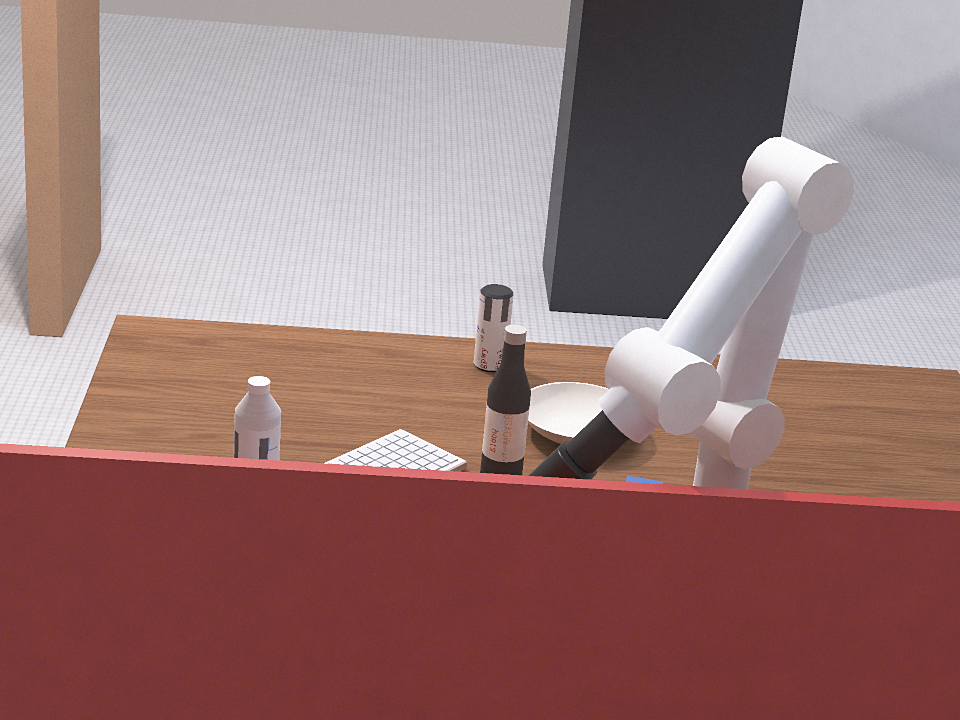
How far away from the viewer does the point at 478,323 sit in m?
2.80

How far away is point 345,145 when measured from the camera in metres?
5.66

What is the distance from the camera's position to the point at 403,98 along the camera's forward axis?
20.236 ft

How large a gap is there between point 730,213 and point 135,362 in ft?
7.02

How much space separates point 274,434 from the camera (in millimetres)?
2404

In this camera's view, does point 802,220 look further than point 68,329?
No

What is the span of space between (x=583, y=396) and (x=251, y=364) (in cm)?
52.3

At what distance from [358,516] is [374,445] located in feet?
1.80

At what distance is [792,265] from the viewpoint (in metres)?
2.21

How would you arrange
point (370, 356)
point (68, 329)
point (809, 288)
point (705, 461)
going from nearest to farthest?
point (705, 461), point (370, 356), point (68, 329), point (809, 288)

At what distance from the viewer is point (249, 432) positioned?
2389 mm

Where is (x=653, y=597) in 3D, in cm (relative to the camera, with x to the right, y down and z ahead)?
(20.1, 27.5, 204.2)

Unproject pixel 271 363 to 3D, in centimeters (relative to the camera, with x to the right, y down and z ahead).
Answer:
(-32.8, 0.6, 278.1)

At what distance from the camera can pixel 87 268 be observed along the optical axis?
4.51m

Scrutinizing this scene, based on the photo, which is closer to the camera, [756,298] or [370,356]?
[756,298]

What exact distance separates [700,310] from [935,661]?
1.642 ft

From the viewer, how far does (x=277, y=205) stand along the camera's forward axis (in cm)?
512.7
